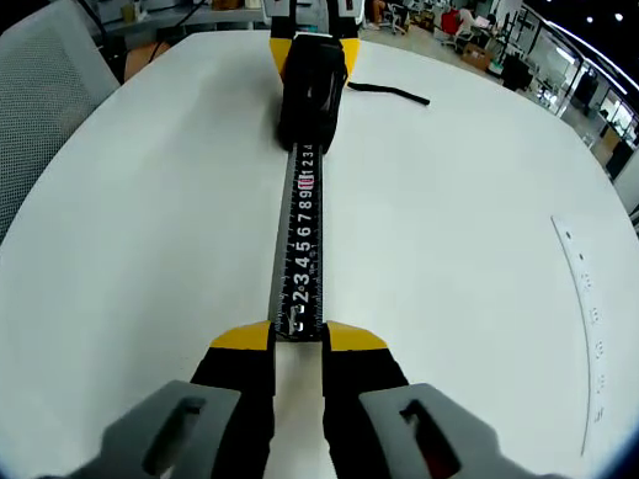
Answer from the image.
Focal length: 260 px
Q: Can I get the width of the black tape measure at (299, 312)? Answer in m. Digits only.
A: 0.023
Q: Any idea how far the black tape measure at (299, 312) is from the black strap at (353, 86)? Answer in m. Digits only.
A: 0.271
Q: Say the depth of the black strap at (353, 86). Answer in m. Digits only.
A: 0.296
